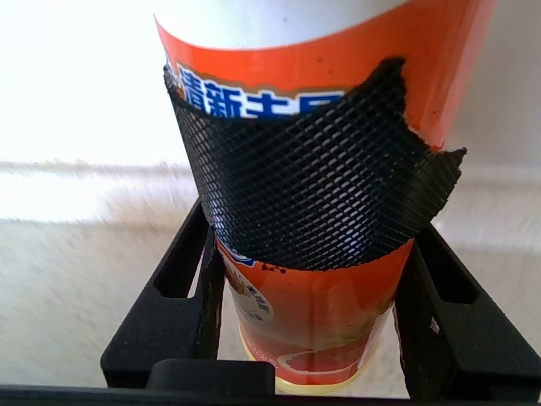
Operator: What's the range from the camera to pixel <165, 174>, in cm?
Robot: 22.2 centimetres.
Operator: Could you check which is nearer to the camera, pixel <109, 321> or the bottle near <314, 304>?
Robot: The bottle near <314, 304>.
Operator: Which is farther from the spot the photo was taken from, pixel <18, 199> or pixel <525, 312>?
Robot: Pixel <18, 199>.
